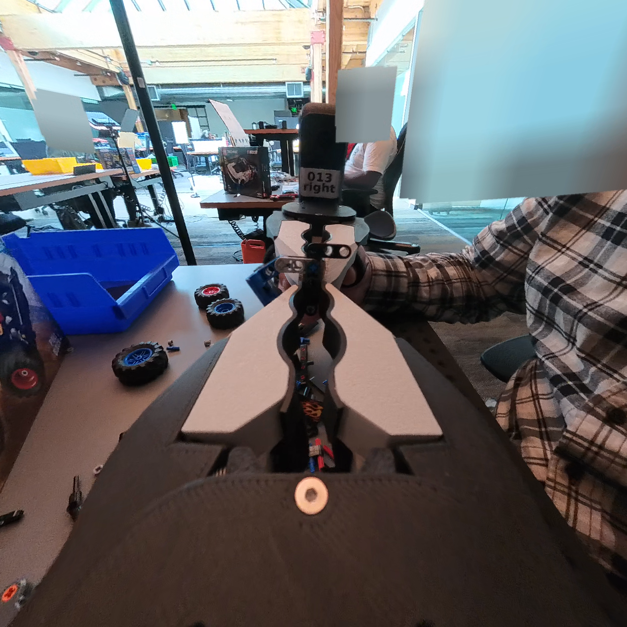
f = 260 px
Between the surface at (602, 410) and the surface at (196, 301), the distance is 0.494 metres.
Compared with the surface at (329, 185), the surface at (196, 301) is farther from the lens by 0.181 metres.
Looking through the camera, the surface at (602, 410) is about 0.200 metres away.
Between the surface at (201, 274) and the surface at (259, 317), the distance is 0.516 metres.
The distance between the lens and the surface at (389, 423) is 0.066 metres.
